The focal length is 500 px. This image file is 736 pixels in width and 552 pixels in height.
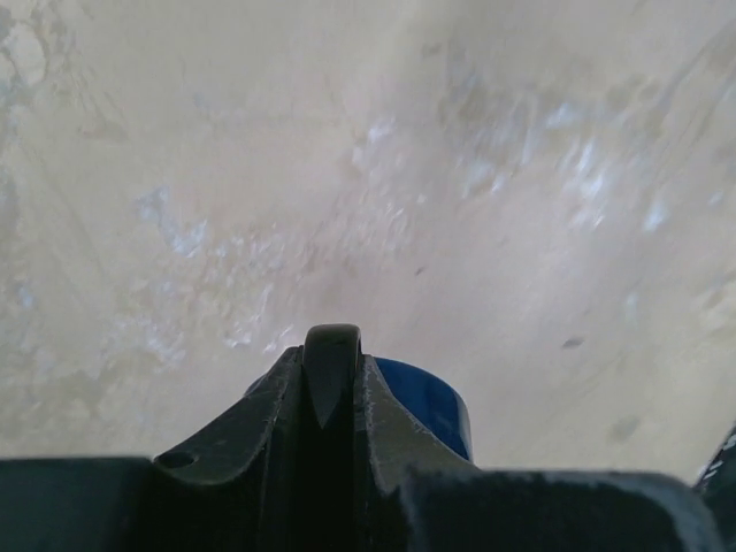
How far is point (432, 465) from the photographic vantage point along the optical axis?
0.072 metres

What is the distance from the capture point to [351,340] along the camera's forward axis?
0.137m

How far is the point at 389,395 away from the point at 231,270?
0.271m

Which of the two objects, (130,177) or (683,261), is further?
(683,261)

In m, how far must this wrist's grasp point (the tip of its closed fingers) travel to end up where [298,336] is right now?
0.214

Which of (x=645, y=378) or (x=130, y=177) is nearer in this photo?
(x=130, y=177)

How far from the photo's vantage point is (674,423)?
0.373m

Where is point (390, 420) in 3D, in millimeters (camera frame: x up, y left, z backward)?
(-26, -4, -90)

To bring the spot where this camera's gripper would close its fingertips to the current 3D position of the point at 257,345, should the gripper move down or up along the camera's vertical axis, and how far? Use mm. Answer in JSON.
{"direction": "down", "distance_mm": 25}

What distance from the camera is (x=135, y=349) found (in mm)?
351

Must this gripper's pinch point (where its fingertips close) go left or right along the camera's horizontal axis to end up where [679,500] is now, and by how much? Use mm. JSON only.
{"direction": "right", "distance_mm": 32}

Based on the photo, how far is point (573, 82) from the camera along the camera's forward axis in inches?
14.26

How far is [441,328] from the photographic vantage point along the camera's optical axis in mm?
362

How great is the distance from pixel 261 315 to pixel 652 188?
30.2 cm

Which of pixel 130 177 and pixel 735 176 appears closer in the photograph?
pixel 130 177

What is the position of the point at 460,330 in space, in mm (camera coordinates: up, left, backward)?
(-40, -67, -363)

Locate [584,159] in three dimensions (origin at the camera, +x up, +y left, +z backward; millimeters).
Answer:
(85, -158, -364)

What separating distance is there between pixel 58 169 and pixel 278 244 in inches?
6.53

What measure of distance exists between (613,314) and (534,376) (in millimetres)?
75

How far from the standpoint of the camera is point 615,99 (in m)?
0.364

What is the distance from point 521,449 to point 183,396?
9.92 inches

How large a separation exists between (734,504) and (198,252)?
1.442ft

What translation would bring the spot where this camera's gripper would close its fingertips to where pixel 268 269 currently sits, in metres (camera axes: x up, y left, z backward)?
(0.030, 0.061, -0.207)

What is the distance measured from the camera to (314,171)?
1.163 feet

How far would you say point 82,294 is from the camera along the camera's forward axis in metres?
0.348
